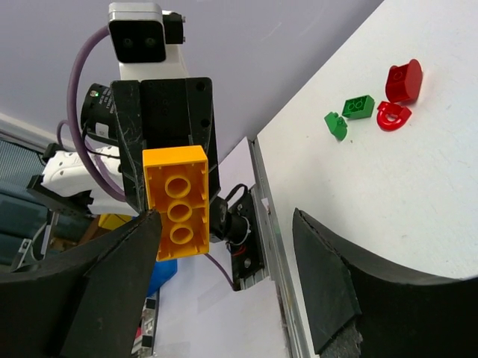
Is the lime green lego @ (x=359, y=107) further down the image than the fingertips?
no
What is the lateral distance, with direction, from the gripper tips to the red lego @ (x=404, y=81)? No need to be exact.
right: 25 centimetres
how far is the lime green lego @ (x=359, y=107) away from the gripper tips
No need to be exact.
44 centimetres
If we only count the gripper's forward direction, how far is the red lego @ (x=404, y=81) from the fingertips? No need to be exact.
30 centimetres
